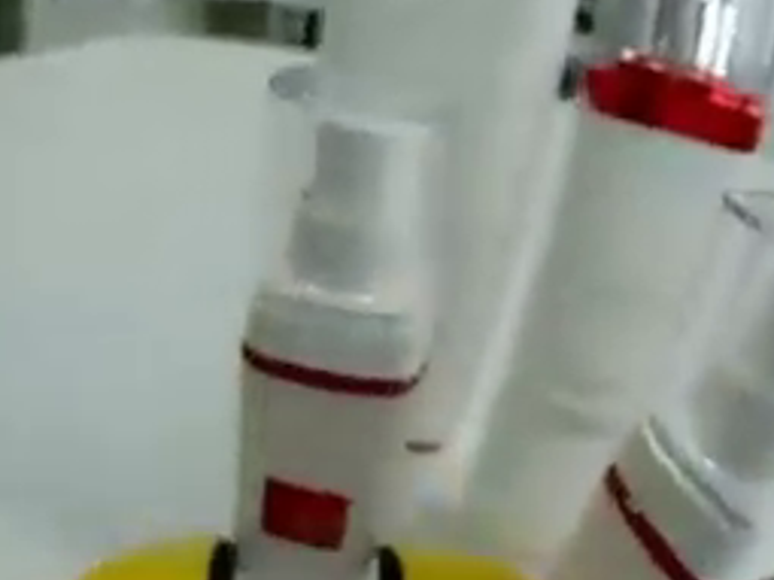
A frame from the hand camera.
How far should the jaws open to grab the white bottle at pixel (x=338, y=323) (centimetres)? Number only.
2.6
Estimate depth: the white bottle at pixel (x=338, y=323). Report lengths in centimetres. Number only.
9.1
